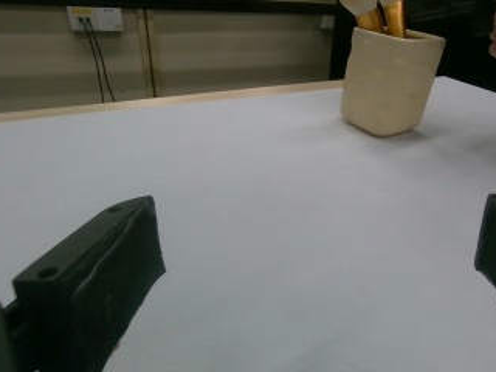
Q: With view-space z negative in front of the camera, would the cream square cup or the wall socket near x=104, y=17 have a z of greater magnitude? Answer the wall socket or the cream square cup.
A: The wall socket.
Q: If this photo were flipped horizontally, which side of the wall socket would the cream square cup appear on, left or right?
A: Left.
Q: Which side of the cream square cup, left or right in the camera view, faces away from the wall socket?
A: Right.
